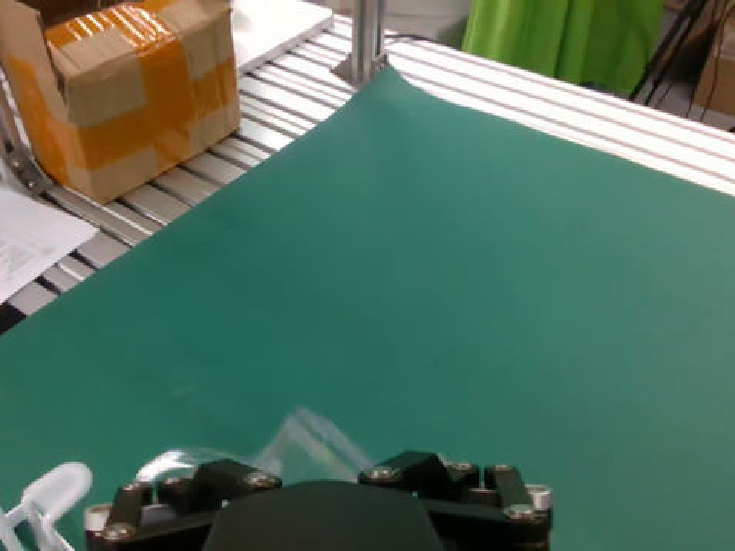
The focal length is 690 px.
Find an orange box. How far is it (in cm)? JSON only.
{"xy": [121, 69], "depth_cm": 62.4}
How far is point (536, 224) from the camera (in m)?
0.66
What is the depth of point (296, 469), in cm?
47.0
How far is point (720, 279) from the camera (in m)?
0.60
